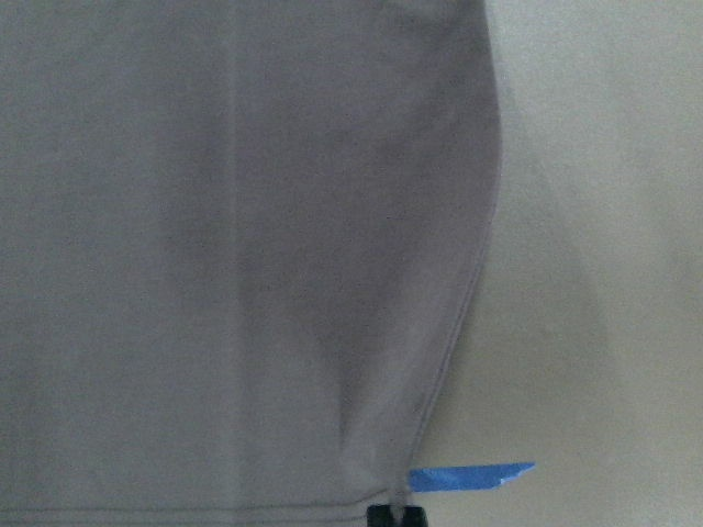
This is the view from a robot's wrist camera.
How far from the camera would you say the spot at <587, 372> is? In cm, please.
21.5 centimetres
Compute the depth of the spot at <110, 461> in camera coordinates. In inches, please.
9.9 inches
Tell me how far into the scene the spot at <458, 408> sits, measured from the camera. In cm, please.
22.4 centimetres
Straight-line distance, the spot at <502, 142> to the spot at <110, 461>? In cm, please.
24.3 centimetres
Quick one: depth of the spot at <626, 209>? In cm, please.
21.5 centimetres
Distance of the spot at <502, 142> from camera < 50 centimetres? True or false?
true
